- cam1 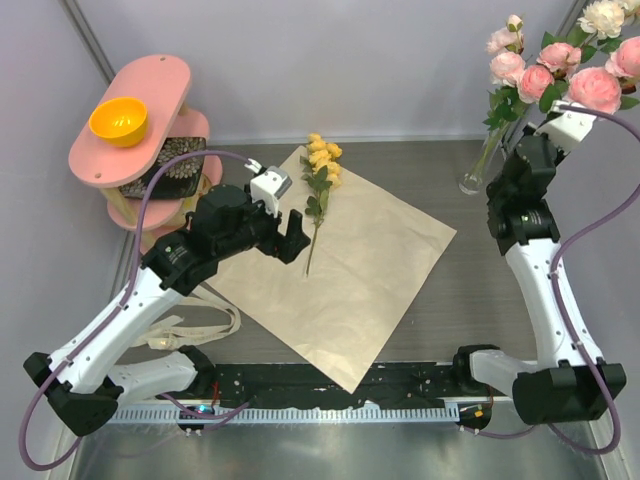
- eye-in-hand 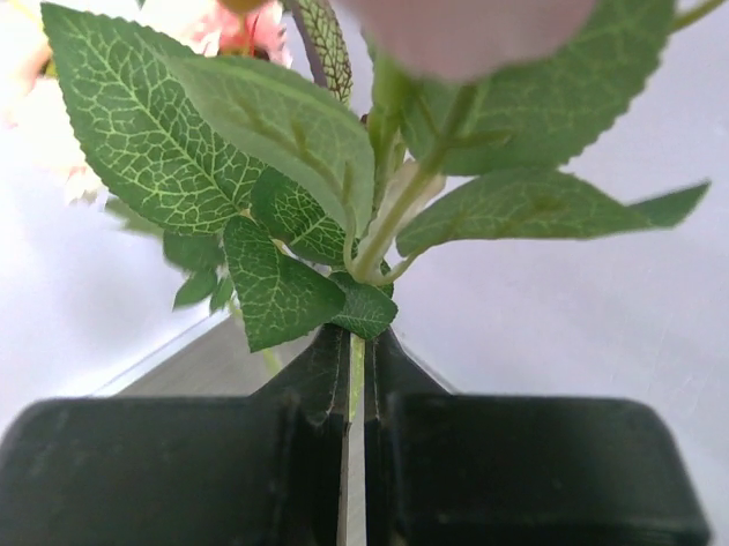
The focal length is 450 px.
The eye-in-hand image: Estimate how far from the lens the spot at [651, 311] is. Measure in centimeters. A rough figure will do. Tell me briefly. 31cm.
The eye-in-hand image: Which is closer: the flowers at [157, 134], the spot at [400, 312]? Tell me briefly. It looks like the flowers at [157, 134] is nearer.
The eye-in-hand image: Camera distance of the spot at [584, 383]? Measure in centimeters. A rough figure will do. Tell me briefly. Roughly 40cm from the viewpoint.
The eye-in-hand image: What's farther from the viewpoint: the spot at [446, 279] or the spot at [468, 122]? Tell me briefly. The spot at [446, 279] is deeper.
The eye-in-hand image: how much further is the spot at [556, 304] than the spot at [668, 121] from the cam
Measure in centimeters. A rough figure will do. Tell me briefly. It's 12cm deeper.
